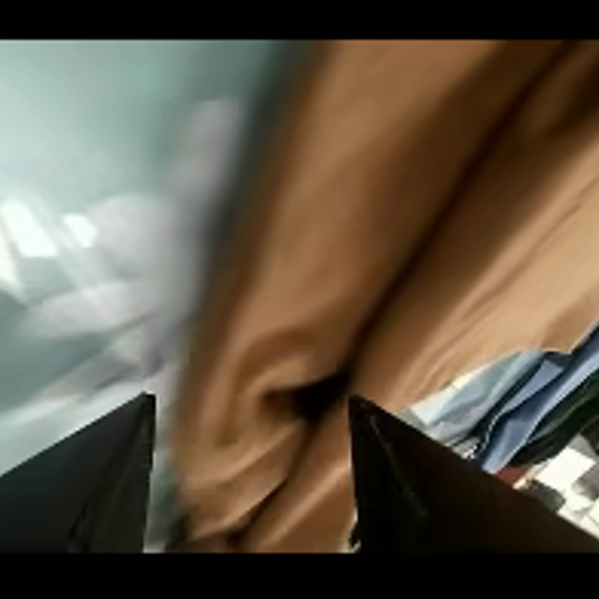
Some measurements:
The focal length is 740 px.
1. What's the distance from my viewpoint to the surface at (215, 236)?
14.9 cm
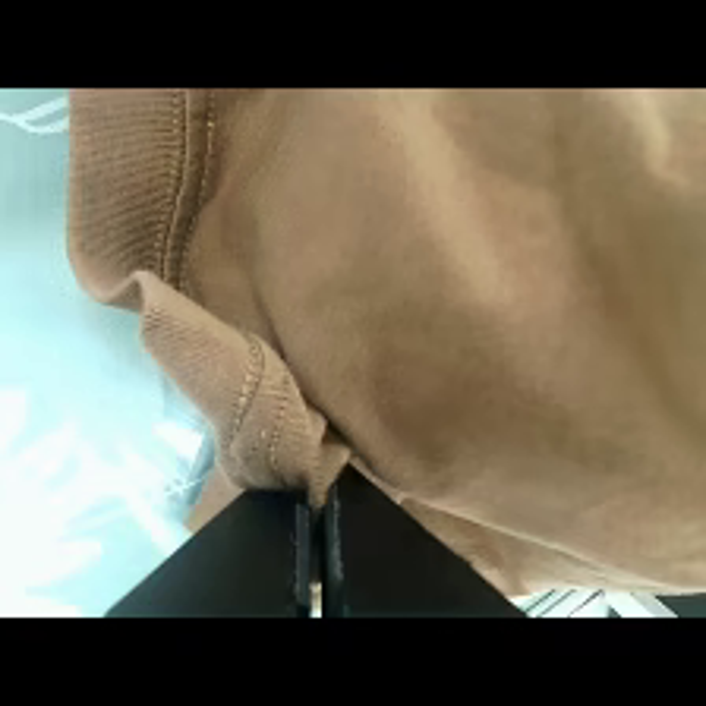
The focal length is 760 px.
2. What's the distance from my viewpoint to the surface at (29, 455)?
20.2 cm
